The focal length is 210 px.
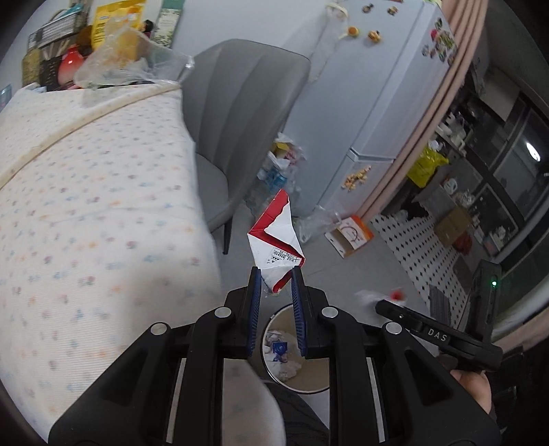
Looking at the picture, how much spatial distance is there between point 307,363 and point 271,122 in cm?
72.0

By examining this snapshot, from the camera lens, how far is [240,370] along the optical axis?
0.380ft

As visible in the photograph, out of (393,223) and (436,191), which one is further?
(436,191)

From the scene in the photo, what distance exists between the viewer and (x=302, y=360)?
58.4 cm

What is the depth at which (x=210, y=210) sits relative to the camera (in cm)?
57.7

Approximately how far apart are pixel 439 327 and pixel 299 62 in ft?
2.12

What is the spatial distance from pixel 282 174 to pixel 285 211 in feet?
2.85

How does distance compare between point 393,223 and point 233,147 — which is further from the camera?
point 393,223

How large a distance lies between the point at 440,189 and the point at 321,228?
226.3 cm

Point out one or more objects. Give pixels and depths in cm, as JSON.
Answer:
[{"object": "round trash bin", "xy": [300, 374], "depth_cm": 52.4}]

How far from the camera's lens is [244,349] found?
0.212ft

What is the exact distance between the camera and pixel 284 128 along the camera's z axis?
1.21 m

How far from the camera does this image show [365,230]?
4.254 ft

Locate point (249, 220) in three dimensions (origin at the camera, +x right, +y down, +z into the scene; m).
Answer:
(-0.137, 0.001, 1.191)

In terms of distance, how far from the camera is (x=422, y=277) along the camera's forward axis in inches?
52.90

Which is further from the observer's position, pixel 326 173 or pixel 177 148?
pixel 326 173

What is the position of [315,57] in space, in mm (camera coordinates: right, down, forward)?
(213, -838, 837)

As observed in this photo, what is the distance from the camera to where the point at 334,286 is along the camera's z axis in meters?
1.06
